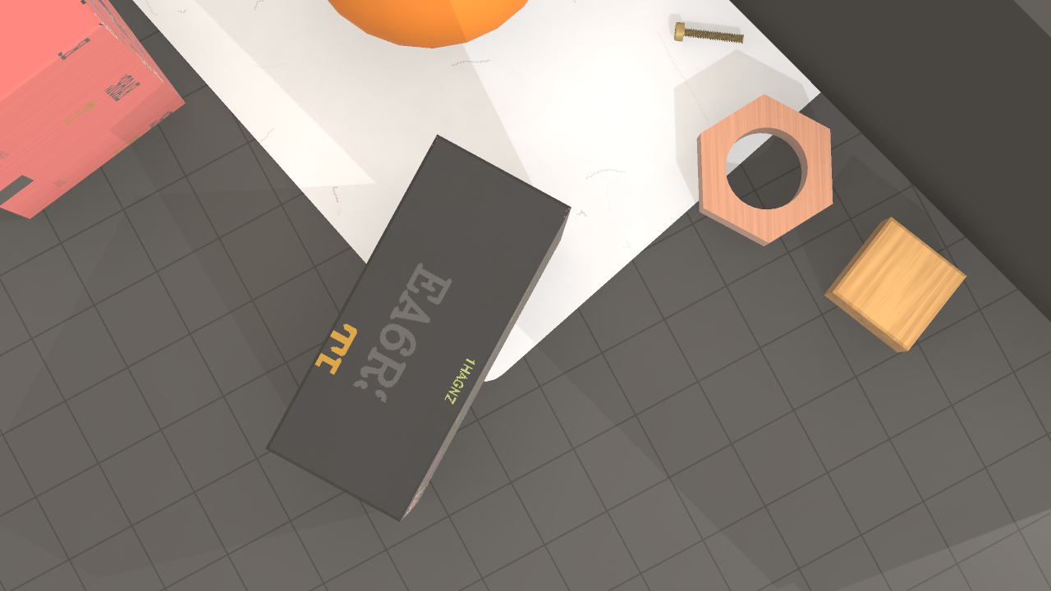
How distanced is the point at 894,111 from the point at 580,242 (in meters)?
0.122

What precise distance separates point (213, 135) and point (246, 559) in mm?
129

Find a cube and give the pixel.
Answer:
[895,285]

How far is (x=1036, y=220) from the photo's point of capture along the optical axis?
0.878 meters

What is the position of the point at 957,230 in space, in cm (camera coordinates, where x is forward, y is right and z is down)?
(100.2, 13.1, -2.0)

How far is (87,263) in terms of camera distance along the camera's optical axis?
3.282ft

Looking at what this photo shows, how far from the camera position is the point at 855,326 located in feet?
3.284

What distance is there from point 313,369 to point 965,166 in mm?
195

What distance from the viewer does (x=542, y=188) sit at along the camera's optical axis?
1.001 meters

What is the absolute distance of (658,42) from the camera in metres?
1.003

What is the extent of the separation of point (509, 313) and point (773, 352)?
18.8 cm

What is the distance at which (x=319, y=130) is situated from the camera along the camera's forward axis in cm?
100.1

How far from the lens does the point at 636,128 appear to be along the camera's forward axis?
1.002 metres

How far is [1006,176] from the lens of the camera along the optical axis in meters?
0.862

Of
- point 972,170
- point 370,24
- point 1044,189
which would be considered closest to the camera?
point 1044,189

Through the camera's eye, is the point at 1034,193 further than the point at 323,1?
No

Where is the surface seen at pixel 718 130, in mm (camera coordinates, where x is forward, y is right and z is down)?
(981, 57, -49)

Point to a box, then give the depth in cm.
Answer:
(420, 329), 83.0 cm
